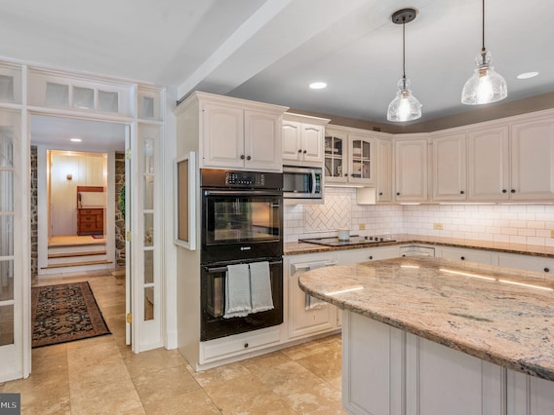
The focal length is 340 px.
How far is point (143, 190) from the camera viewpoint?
3.23 metres

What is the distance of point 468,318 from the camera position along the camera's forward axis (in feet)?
4.20

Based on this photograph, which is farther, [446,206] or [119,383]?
[446,206]

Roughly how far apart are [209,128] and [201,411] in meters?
2.07

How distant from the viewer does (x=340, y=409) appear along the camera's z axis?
233 cm

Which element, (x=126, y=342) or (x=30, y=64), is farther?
(x=126, y=342)

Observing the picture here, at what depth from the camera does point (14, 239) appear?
2.68m

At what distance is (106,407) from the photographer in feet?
7.56

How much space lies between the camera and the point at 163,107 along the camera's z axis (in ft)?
10.8

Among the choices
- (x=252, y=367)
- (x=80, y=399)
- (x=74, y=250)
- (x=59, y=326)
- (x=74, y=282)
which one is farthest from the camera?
(x=74, y=250)

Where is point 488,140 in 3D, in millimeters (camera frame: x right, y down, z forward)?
(2317, -735, 3863)

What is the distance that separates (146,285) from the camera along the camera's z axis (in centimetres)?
324

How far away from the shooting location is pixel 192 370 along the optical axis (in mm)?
2850

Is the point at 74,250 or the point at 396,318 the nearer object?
the point at 396,318

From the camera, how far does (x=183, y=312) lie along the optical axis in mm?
3122

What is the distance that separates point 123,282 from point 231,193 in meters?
3.95

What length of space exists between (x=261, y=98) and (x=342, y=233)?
1.80 meters

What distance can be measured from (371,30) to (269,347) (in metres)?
2.68

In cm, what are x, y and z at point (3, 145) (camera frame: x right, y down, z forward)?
(-217, -49, 265)

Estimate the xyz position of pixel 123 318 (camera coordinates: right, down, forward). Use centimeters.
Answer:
(-185, 133, 407)

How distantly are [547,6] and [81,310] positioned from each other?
17.2 feet

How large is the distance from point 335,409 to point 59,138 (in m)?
5.60

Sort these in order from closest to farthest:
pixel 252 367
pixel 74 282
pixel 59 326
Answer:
pixel 252 367 < pixel 59 326 < pixel 74 282
